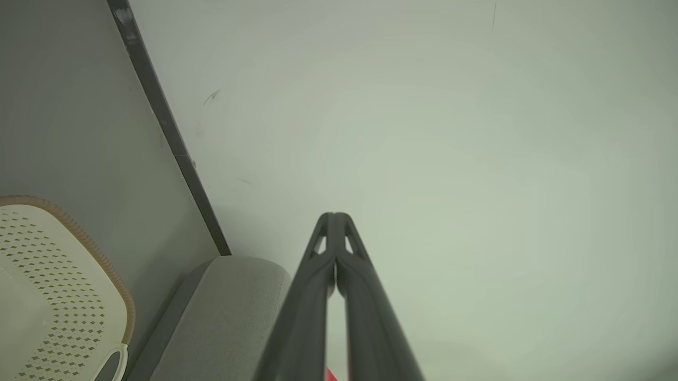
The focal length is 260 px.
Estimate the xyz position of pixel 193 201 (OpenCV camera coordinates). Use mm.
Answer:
(-515, -7, 898)

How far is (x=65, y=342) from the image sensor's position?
40.2 centimetres

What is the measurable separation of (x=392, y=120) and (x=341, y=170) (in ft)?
0.685

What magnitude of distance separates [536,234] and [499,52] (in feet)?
2.079

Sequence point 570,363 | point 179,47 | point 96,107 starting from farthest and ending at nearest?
point 570,363
point 179,47
point 96,107

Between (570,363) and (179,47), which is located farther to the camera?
(570,363)

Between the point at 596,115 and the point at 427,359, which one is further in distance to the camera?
the point at 427,359

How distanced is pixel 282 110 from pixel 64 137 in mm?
466

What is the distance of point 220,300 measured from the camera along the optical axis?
2.384 feet

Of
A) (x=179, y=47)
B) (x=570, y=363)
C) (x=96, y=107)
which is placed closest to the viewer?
(x=96, y=107)

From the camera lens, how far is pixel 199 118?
28.44 inches

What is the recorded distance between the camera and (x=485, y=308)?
3.637 ft

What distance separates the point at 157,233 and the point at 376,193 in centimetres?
66.5

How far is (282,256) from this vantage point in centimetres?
98.5

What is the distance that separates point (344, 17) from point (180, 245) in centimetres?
81.8

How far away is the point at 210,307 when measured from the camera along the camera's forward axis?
0.705 m

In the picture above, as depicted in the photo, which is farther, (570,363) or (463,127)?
(570,363)

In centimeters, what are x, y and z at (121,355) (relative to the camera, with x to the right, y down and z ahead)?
(-36.8, 25.6, 41.1)

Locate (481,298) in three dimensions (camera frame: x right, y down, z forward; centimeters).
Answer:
(59.6, 40.2, 107.4)

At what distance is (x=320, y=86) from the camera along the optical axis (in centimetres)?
67.9

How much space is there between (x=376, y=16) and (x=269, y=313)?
0.803m

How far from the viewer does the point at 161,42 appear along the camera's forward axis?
62.0 cm

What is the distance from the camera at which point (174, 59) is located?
25.28 inches
